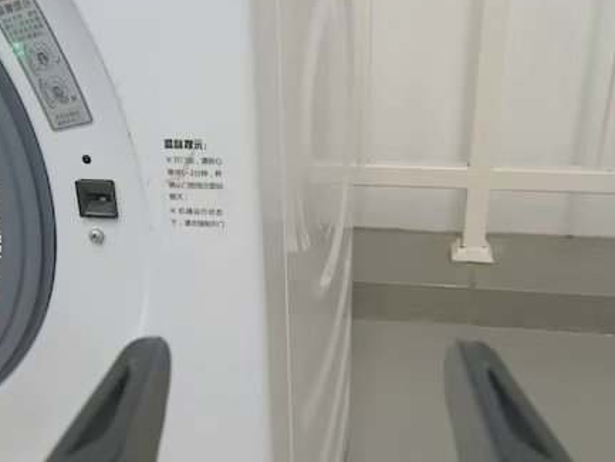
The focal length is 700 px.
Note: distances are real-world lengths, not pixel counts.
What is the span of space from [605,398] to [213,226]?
776 mm

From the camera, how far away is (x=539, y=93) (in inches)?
44.84

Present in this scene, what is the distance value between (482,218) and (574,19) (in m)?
0.337

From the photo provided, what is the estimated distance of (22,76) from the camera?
354 millimetres

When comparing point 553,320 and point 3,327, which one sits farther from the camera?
point 553,320

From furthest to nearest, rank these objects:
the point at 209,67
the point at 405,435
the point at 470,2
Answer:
the point at 470,2, the point at 405,435, the point at 209,67

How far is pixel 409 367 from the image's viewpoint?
101.0 cm

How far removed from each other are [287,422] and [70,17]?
0.266 m

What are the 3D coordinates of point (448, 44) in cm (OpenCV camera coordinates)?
(22.2, -29.5, 112.3)

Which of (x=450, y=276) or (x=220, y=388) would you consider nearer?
(x=220, y=388)

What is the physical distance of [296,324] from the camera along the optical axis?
0.446m

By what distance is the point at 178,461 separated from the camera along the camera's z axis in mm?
410

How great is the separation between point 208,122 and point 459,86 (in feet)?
2.895

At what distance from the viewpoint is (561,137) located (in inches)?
45.65

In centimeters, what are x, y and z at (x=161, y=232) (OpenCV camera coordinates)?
(-7.5, 0.1, 35.6)

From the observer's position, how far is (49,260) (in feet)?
1.306

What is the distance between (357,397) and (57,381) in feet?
1.883

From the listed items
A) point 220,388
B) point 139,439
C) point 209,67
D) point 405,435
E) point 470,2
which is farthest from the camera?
point 470,2

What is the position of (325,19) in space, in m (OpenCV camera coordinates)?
(0.012, -0.150, 0.500)

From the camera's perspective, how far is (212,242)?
0.354m

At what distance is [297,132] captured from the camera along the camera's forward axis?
0.411 metres

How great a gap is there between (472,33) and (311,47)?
2.415 ft

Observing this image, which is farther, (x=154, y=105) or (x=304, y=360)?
(x=304, y=360)
